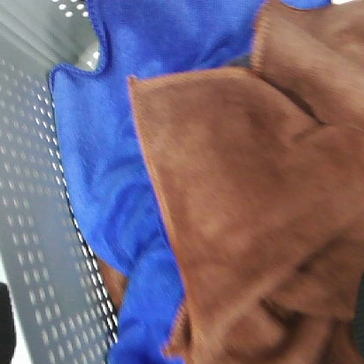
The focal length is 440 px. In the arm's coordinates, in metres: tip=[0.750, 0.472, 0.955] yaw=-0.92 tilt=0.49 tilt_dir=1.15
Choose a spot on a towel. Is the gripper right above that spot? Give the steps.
Towel: pixel (270, 222)
Going straight down, the gripper lands at: (232, 264)
Gap right in the image ≈ 0.020 m
Gap up in the image ≈ 0.025 m
Image right, in the arm's axes = (cos(yaw), sin(yaw)) = (cos(-0.92), sin(-0.92)) = (0.606, -0.796)
Image up, in the arm's axes = (-sin(yaw), cos(yaw)) = (0.796, 0.606)
Move = gap right * image right + gap up * image up = 0.020 * (0.606, -0.796) + 0.025 * (0.796, 0.606) = (0.032, -0.001) m
Goal = tip + move = (0.750, 0.472) + (0.032, -0.001) = (0.782, 0.471) m
Distance to move = sqrt(0.032^2 + (-0.001)^2) = 0.032 m
Lined up (within 0.02 m)? 0.032 >= 0.02, so no
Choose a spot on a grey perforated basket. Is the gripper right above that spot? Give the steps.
Grey perforated basket: pixel (14, 177)
Going straight down, the gripper lands at: (232, 264)
Gap right in the image ≈ -0.121 m
Gap up in the image ≈ 0.047 m
Image right, in the arm's axes = (cos(yaw), sin(yaw)) = (cos(-0.92), sin(-0.92)) = (0.606, -0.796)
Image up, in the arm's axes = (-sin(yaw), cos(yaw)) = (0.796, 0.606)
Move = gap right * image right + gap up * image up = -0.121 * (0.606, -0.796) + 0.047 * (0.796, 0.606) = (-0.036, 0.125) m
Goal = tip + move = (0.750, 0.472) + (-0.036, 0.125) = (0.714, 0.597) m
Distance to move = sqrt((-0.036)^2 + 0.125^2) = 0.130 m
Lined up (within 0.02 m)? 0.130 >= 0.02, so no
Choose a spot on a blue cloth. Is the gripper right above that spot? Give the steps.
Blue cloth: pixel (120, 177)
Going straight down, the gripper lands at: (232, 264)
Gap right in the image ≈ -0.081 m
Gap up in the image ≈ 0.053 m
Image right, in the arm's axes = (cos(yaw), sin(yaw)) = (cos(-0.92), sin(-0.92)) = (0.606, -0.796)
Image up, in the arm's axes = (-sin(yaw), cos(yaw)) = (0.796, 0.606)
Move = gap right * image right + gap up * image up = -0.081 * (0.606, -0.796) + 0.053 * (0.796, 0.606) = (-0.007, 0.097) m
Goal = tip + move = (0.750, 0.472) + (-0.007, 0.097) = (0.743, 0.569) m
Distance to move = sqrt((-0.007)^2 + 0.097^2) = 0.097 m
Lined up (within 0.02 m)? 0.097 >= 0.02, so no
